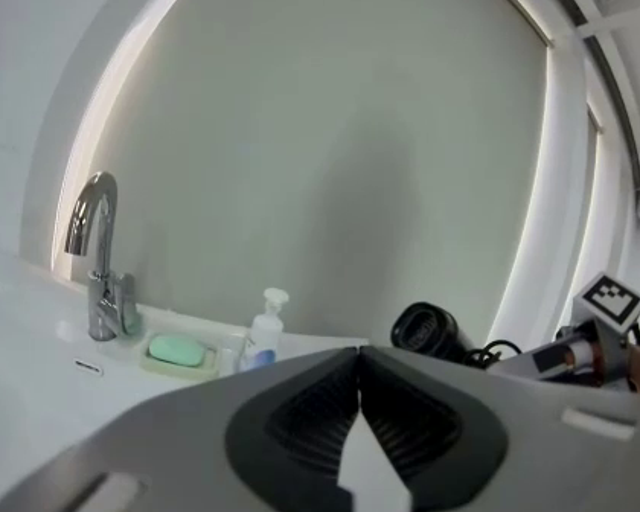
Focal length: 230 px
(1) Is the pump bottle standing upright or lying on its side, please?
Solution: Standing upright
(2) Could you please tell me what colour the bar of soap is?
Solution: Light green
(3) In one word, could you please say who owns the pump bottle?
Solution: Unknown
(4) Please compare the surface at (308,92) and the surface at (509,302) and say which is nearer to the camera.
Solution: I'd say the surface at (308,92).
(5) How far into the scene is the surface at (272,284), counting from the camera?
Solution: It's roughly 566 millimeters from the lens.
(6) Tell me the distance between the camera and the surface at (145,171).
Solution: It's roughly 442 millimeters from the lens.
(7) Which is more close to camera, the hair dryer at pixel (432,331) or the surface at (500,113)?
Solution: Going with the hair dryer at pixel (432,331).
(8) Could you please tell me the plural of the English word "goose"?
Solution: Geese
